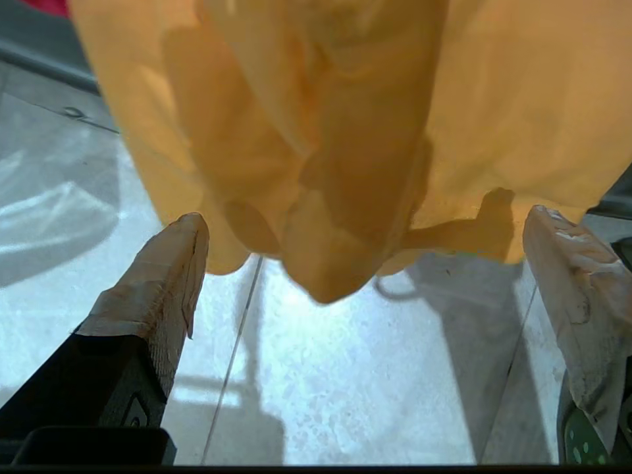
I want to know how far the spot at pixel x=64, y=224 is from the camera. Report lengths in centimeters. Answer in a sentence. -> From the viewpoint of this photo, the spot at pixel x=64, y=224 is 50.1 cm away.
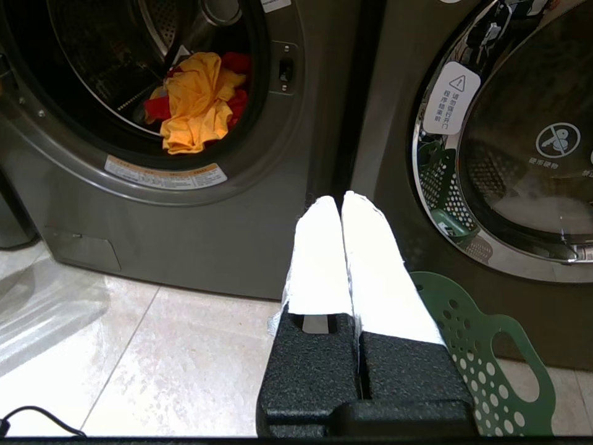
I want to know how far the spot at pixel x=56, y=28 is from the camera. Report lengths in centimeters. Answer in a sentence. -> From the viewpoint of this photo, the spot at pixel x=56, y=28 is 74.1 cm away.
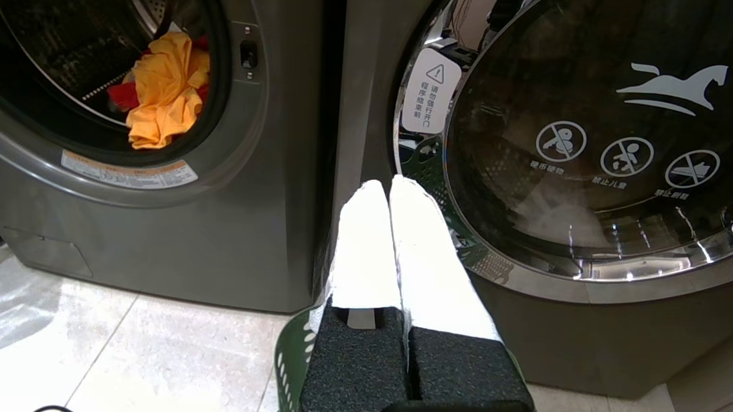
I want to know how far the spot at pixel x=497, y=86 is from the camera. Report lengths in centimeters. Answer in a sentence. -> From the viewpoint of this photo, the spot at pixel x=497, y=86 is 47.2 cm away.
